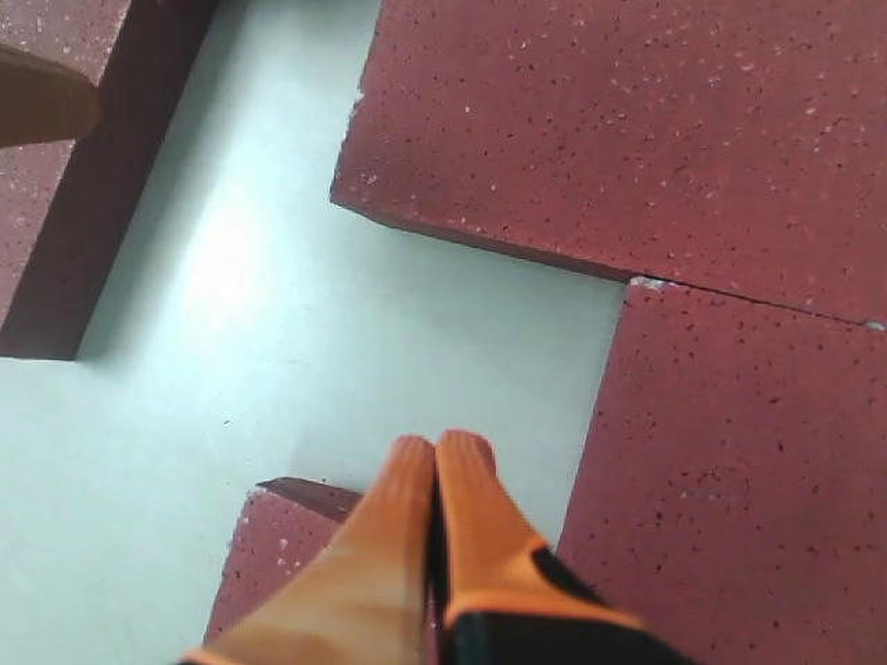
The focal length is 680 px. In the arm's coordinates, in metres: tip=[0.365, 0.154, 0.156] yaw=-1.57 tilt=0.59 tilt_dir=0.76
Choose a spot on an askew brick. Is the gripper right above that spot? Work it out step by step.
Askew brick: pixel (728, 513)
Spot straight below the gripper: (582, 421)
Gap right in the image ≈ 0.045 m
Gap up in the image ≈ -0.025 m
Image right, in the arm's axes = (cos(yaw), sin(yaw)) = (cos(-1.57), sin(-1.57)) = (0.001, -1.000)
Image up, in the arm's axes = (-sin(yaw), cos(yaw)) = (1.000, 0.001)
Move = gap right × image right + gap up × image up = 0.045 × (0.001, -1.000) + (-0.025) × (1.000, 0.001) = (-0.025, -0.045) m
New position = tip + move = (0.365, 0.154) + (-0.025, -0.045) = (0.340, 0.109) m
Distance to move = √((-0.025)² + (-0.045)²) = 0.051 m
Lined up (within 0.02 m)? 0.051 ≥ 0.02, so no
